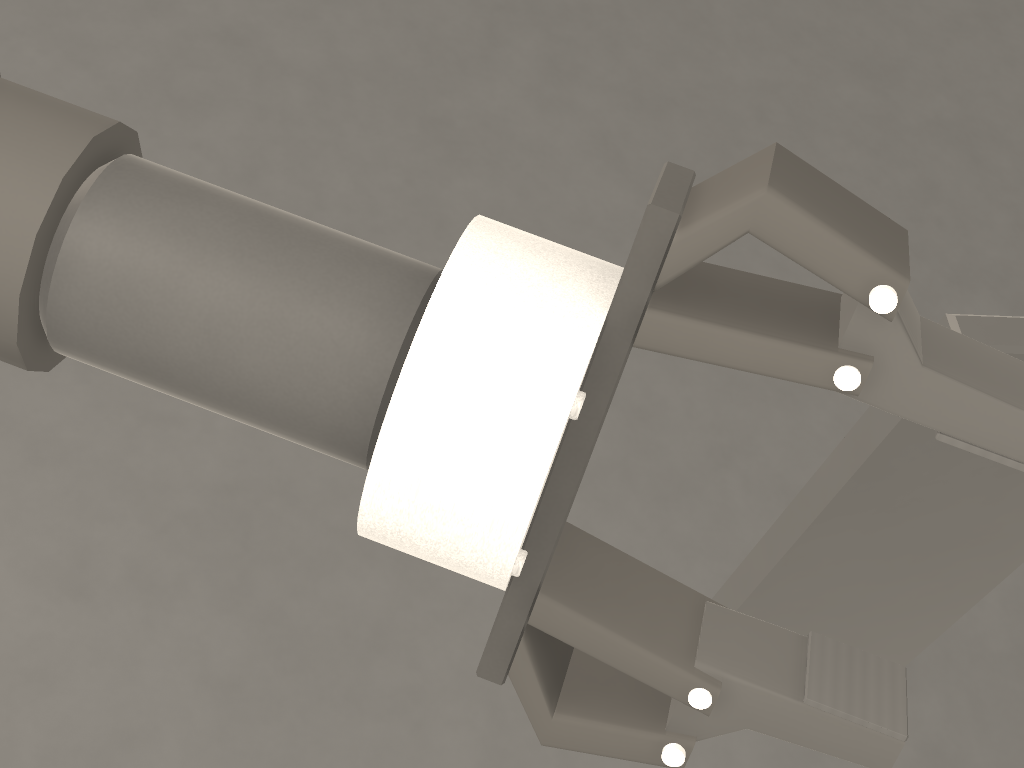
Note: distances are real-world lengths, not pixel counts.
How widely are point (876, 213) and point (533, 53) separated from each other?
172.0 centimetres

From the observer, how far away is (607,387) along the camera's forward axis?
0.899ft

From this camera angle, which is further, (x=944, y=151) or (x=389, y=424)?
(x=944, y=151)

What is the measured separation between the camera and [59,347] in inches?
11.40

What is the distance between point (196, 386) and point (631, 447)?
1.387m

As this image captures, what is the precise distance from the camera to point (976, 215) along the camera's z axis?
199.5 cm

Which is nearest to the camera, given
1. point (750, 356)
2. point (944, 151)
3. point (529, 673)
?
point (750, 356)

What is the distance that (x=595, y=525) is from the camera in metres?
1.592

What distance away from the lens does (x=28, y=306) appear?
0.922ft

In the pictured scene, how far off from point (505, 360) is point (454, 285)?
1.6 cm

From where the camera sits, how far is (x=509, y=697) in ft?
4.803

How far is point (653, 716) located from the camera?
307 millimetres

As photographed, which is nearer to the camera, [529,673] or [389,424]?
[389,424]

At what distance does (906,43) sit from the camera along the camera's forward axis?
215.0 cm

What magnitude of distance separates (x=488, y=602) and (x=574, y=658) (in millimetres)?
1202

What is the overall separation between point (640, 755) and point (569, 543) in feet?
0.142

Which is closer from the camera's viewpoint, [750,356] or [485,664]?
[750,356]

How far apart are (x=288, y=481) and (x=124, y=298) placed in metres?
1.266

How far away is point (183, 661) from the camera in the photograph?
1402 millimetres

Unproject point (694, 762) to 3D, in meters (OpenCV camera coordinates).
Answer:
(0.172, 0.356, 1.476)

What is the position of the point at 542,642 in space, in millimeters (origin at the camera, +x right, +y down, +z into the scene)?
(6, 50, 307)

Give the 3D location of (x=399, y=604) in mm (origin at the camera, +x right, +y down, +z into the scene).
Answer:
(-107, 209, 1488)

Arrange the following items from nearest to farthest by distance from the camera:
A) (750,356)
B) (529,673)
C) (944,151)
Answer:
(750,356), (529,673), (944,151)
